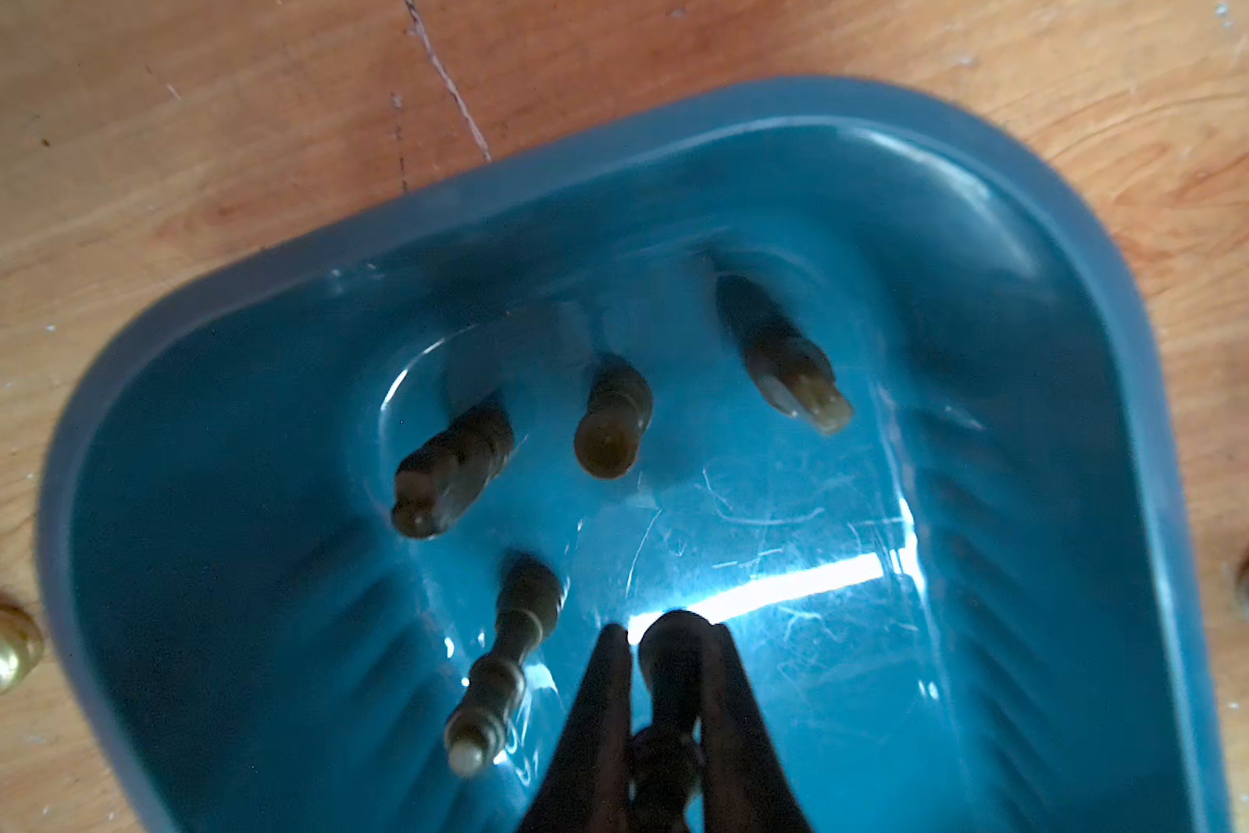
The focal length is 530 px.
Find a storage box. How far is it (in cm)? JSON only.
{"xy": [469, 200], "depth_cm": 6.7}
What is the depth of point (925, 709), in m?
0.148
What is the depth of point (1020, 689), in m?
0.123
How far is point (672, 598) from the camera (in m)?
0.144
